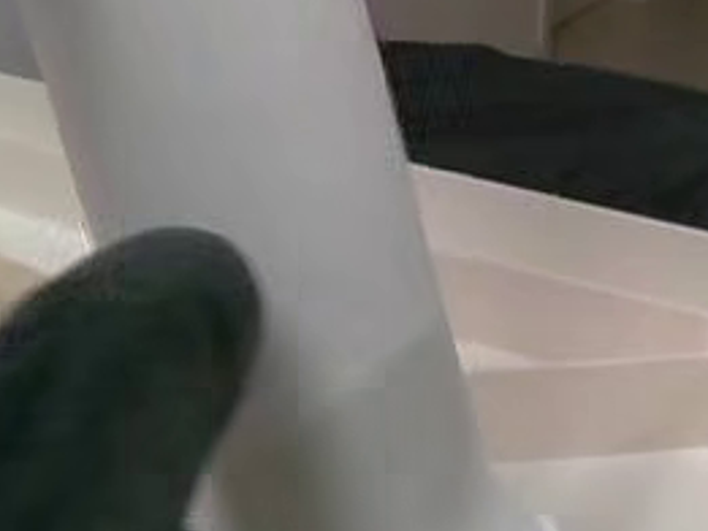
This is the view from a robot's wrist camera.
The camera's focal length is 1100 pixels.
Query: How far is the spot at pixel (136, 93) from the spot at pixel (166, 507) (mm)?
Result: 46
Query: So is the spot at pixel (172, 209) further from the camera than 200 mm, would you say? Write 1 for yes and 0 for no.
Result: 0
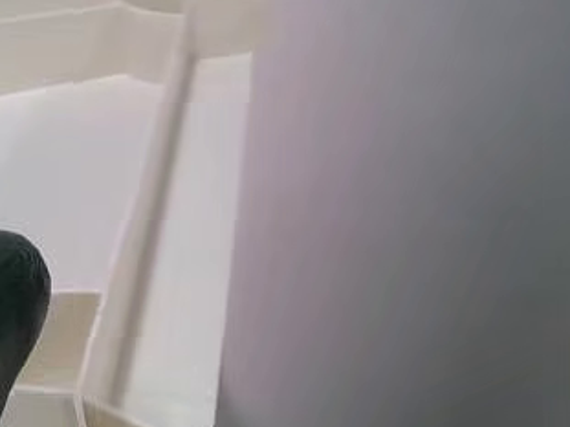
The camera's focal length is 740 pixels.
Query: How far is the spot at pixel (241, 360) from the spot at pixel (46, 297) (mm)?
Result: 42
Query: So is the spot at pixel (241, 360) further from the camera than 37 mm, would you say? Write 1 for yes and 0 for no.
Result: 1
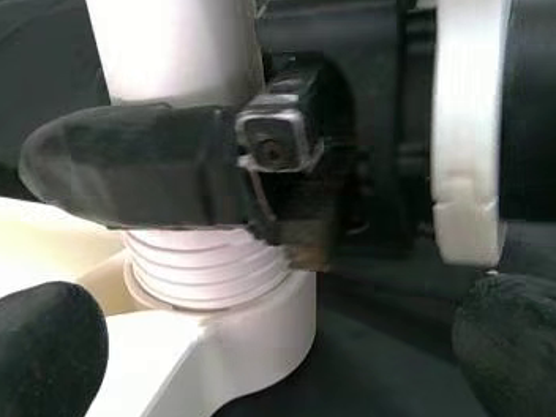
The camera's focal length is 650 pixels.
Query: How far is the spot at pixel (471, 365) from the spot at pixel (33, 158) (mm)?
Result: 104
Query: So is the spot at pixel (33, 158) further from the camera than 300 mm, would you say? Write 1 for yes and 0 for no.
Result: 0
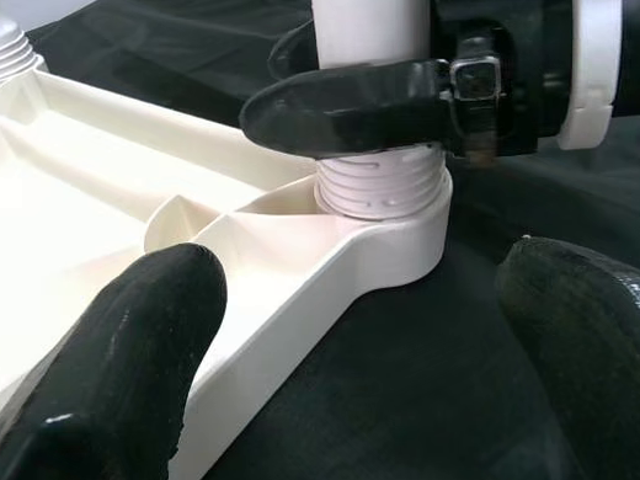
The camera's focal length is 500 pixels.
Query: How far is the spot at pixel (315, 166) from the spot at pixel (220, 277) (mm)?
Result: 114
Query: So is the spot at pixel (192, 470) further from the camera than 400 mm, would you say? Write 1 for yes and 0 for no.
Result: 0
